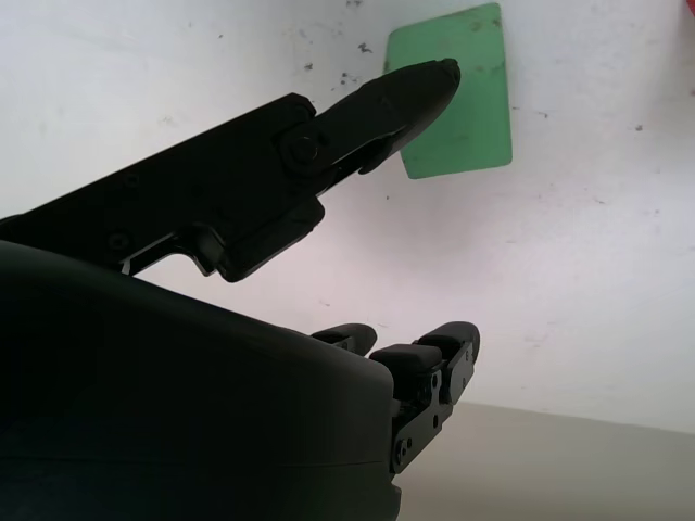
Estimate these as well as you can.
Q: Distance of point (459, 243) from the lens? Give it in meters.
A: roughly 0.320 m
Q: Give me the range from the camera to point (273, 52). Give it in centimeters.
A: roughly 21.3 cm
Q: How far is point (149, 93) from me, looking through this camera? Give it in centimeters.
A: roughly 24.6 cm
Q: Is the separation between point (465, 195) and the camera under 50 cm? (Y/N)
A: Y
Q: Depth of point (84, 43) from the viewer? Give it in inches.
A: roughly 8.8 in
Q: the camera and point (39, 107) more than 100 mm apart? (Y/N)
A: Y
